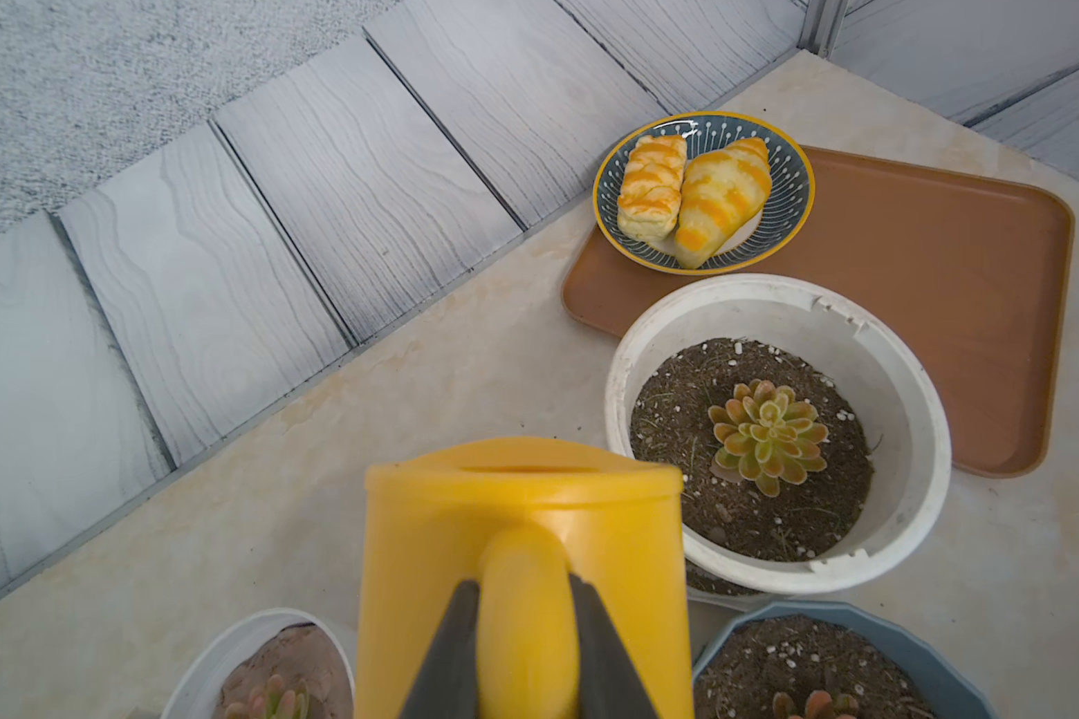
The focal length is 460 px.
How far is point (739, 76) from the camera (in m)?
0.567
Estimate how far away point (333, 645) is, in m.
0.285
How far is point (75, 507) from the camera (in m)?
0.470
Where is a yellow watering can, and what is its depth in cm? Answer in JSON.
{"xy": [525, 619], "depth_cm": 6.2}
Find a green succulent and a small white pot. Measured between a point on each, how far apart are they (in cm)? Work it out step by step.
Green succulent: pixel (769, 434), depth ≈ 26.4 cm
Small white pot: pixel (788, 313), depth ≈ 28.4 cm
Gap across the image ≈ 6.9 cm
Depth gap = 28.4 - 26.4 = 2.0 cm
Distance = sqrt(gap across the image^2 + depth gap^2) = sqrt(6.9^2 + 2.0^2) = 7.2 cm
